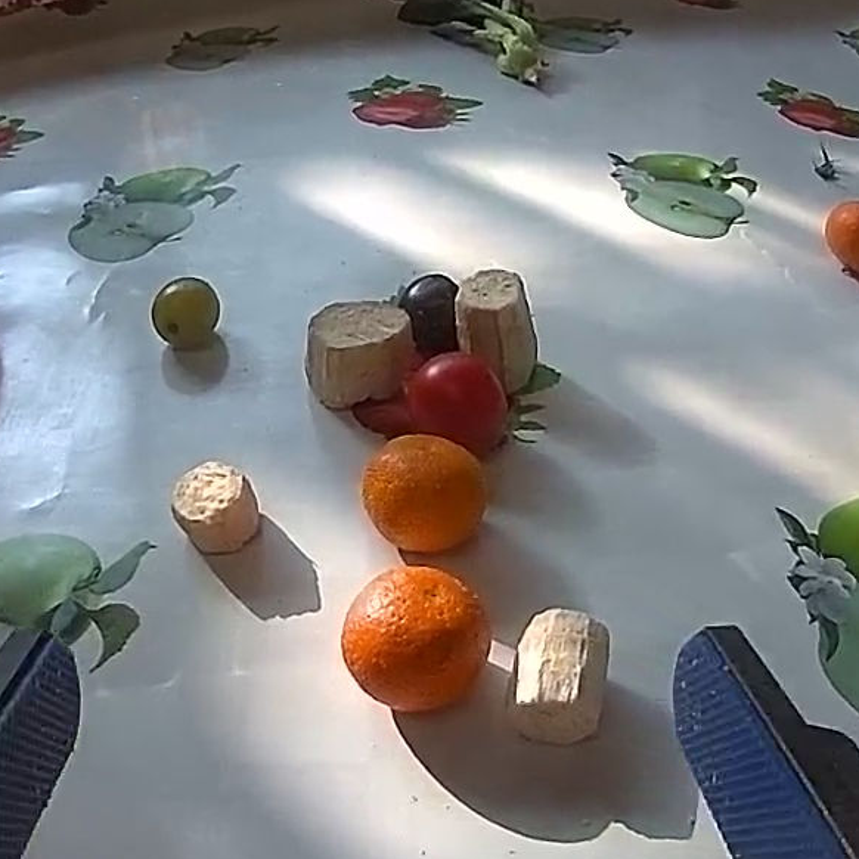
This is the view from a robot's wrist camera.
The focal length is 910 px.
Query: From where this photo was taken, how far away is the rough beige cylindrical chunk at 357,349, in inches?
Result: It's roughly 11.8 in from the lens.
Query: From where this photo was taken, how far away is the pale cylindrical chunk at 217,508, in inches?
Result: It's roughly 10.1 in from the lens.
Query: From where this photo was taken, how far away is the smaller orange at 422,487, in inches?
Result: It's roughly 9.7 in from the lens.
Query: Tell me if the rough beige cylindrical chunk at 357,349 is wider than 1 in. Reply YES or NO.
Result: YES
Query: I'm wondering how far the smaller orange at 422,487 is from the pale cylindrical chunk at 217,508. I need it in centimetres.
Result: 5.9 cm
